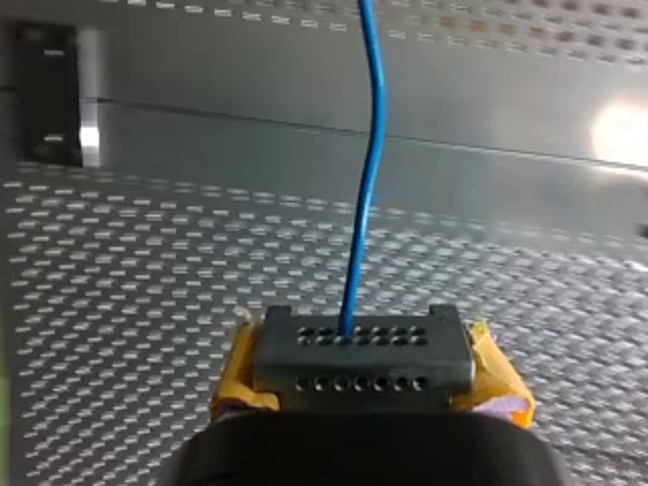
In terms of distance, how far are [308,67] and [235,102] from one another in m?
0.058

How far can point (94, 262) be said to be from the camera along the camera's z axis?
0.490 m

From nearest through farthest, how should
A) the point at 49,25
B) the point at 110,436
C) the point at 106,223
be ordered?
1. the point at 49,25
2. the point at 106,223
3. the point at 110,436

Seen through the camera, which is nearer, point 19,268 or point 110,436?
point 19,268

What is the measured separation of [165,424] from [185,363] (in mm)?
62

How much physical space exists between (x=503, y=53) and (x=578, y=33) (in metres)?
0.050

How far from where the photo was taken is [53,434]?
0.539 m

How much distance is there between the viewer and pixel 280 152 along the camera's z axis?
0.450m

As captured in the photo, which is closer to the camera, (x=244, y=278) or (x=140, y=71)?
(x=140, y=71)

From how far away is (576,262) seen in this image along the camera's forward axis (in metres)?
0.447

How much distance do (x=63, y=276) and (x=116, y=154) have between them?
0.111 meters

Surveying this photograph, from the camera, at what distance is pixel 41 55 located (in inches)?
17.53

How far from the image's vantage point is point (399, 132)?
17.21 inches

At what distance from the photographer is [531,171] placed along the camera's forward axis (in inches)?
17.07

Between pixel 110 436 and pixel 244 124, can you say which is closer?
pixel 244 124

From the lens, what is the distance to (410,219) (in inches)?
17.82

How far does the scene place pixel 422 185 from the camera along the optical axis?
44.5cm

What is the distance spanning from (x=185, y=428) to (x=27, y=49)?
31.7 centimetres

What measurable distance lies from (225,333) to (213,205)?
0.105 m

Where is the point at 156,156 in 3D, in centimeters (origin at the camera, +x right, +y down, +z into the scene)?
(-12.4, -6.4, 46.1)

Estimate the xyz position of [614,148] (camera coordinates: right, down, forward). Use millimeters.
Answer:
(204, -66, 423)

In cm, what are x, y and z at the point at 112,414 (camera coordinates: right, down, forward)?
(-18.0, 14.6, 52.6)

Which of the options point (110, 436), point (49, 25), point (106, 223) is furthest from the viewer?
point (110, 436)
